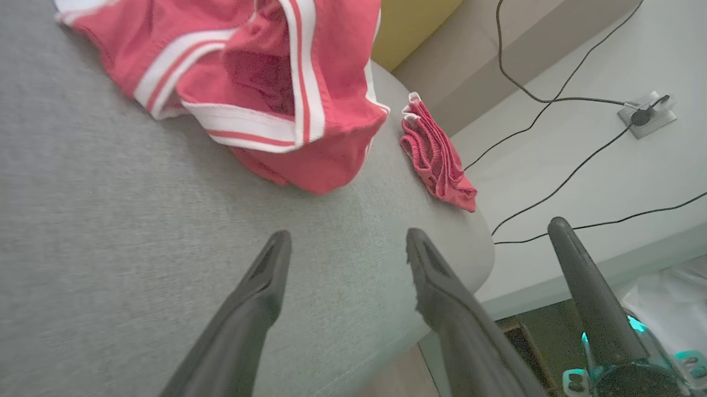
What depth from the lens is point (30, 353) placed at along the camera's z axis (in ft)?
0.321

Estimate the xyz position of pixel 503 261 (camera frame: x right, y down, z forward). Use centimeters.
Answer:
(48.2, 20.5, 93.8)

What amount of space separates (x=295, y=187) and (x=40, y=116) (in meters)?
0.148

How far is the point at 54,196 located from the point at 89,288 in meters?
0.044

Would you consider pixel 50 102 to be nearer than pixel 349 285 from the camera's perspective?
Yes

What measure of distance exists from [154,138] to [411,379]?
29.27 inches

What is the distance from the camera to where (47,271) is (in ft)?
0.361

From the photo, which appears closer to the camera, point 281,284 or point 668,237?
point 281,284

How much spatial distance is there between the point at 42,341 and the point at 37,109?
10.6 cm

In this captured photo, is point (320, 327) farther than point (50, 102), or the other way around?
point (320, 327)

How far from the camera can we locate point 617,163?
766 millimetres

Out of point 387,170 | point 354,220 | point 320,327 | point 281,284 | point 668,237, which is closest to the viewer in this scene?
point 281,284

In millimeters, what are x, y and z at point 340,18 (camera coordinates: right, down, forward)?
(-7, -94, 157)

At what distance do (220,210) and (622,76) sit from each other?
3.378ft

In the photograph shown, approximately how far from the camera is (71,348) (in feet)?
0.352

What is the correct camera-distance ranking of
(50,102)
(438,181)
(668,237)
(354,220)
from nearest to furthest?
1. (50,102)
2. (354,220)
3. (438,181)
4. (668,237)

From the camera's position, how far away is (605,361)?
15.1cm

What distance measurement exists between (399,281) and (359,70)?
205mm

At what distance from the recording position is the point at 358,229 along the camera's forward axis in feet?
0.895

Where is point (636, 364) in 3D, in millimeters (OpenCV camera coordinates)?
(153, 89, 148)

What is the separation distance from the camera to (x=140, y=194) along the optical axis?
14.8cm

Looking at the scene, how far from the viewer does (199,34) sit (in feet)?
0.561

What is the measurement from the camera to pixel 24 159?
0.119 meters
